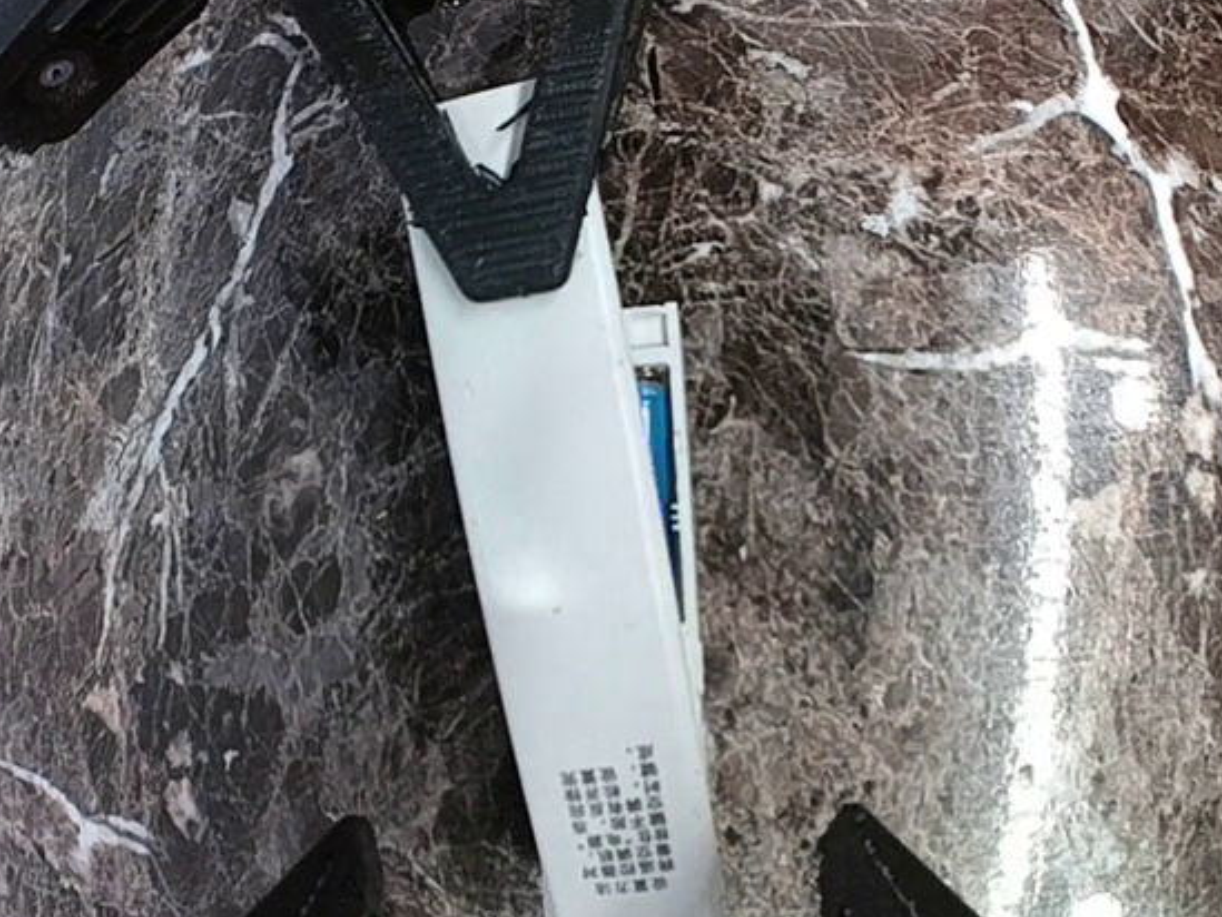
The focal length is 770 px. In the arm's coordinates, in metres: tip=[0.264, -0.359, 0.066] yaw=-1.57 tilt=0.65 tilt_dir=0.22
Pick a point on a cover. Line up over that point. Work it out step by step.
Cover: at (562, 646)
Spot straight below the gripper: (618, 828)
Offset right in the image ≈ -0.006 m
Offset up in the image ≈ 0.028 m
Image right, in the arm's axes = (cos(yaw), sin(yaw)) = (cos(-1.57), sin(-1.57)) = (0.001, -1.000)
Image up, in the arm's axes = (-sin(yaw), cos(yaw)) = (1.000, 0.001)
Move = offset right × image right + offset up × image up = -0.006 × (0.001, -1.000) + 0.028 × (1.000, 0.001) = (0.028, 0.006) m
Target = tip + move = (0.264, -0.359) + (0.028, 0.006) = (0.292, -0.353) m
Length of the move = √(0.028² + 0.006²) = 0.029 m
Lined up before moving (within 0.02 m)? 0.029 ≥ 0.02, so no
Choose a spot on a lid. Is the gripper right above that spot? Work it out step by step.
Lid: at (562, 579)
Spot straight below the gripper: (618, 828)
Offset right in the image ≈ -0.006 m
Offset up in the image ≈ 0.038 m
Image right, in the arm's axes = (cos(yaw), sin(yaw)) = (cos(-1.57), sin(-1.57)) = (0.001, -1.000)
Image up, in the arm's axes = (-sin(yaw), cos(yaw)) = (1.000, 0.001)
Move = offset right × image right + offset up × image up = -0.006 × (0.001, -1.000) + 0.038 × (1.000, 0.001) = (0.038, 0.006) m
Target = tip + move = (0.264, -0.359) + (0.038, 0.006) = (0.302, -0.353) m
Length of the move = √(0.038² + 0.006²) = 0.038 m
Lined up (within 0.02 m)? 0.038 ≥ 0.02, so no
